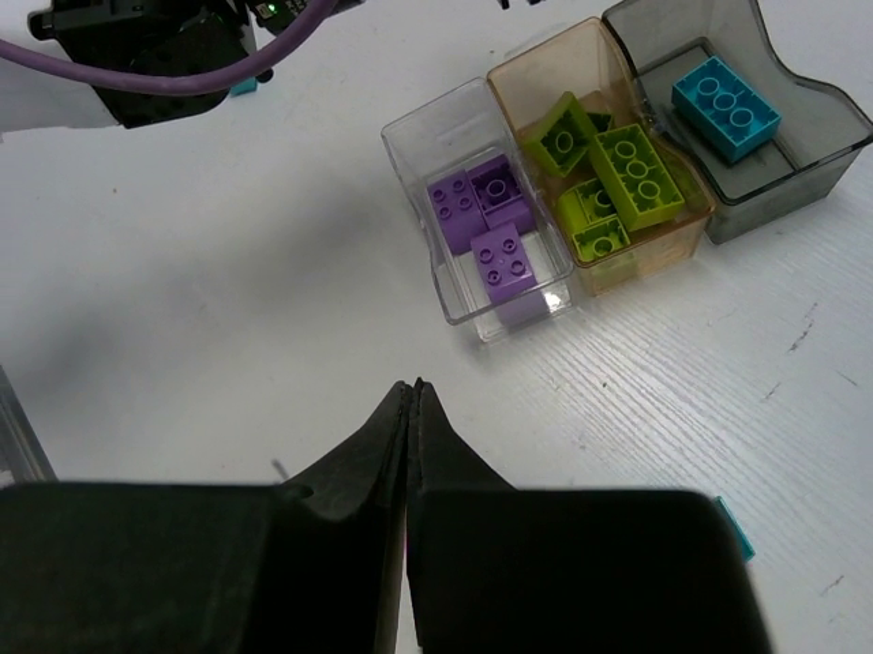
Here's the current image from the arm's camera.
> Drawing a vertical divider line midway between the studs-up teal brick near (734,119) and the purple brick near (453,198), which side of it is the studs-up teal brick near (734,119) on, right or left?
Right.
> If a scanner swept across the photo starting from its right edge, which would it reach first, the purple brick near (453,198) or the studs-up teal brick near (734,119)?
The studs-up teal brick.
